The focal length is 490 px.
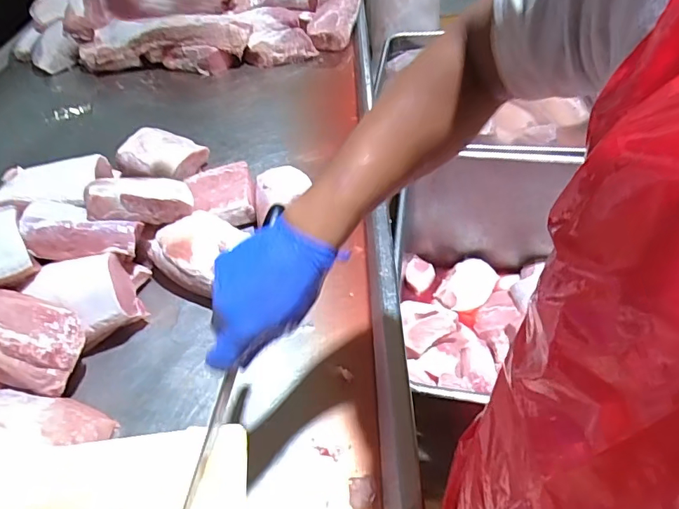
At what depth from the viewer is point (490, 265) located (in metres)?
1.44

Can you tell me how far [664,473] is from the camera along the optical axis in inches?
6.62

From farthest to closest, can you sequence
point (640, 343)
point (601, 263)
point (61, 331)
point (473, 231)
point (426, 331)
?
point (473, 231), point (426, 331), point (61, 331), point (601, 263), point (640, 343)

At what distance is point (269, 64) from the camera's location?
4.560 ft

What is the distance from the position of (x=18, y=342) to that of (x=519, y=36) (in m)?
0.65

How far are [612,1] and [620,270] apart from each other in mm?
140

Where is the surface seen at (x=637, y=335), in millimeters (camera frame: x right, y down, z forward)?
(110, 30, 179)

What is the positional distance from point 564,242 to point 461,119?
209 mm

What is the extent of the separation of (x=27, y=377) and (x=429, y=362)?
84.6 cm

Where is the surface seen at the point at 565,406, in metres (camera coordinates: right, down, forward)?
(0.098, 0.066, 0.211)

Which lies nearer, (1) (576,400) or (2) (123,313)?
(1) (576,400)

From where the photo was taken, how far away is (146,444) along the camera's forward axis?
0.42 meters

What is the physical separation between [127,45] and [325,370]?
3.885 ft

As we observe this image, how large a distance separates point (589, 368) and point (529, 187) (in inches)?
45.19

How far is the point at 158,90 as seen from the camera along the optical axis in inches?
55.55

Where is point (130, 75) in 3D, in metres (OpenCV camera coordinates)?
(-0.615, -0.528, 1.435)

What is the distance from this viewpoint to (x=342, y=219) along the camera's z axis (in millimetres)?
392

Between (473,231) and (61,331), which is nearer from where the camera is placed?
(61,331)

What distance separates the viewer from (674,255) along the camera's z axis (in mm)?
169

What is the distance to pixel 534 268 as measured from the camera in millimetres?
1387

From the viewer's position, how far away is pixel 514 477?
0.24 m

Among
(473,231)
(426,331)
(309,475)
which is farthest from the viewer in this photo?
(473,231)

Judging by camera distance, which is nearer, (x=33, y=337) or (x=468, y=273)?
(x=33, y=337)
